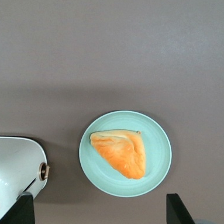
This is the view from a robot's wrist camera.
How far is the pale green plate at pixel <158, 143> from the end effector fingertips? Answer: Around 35.2 cm.
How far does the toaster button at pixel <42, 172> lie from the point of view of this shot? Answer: Around 48.8 cm.
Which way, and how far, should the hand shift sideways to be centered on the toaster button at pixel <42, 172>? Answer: Left 15.2 cm.
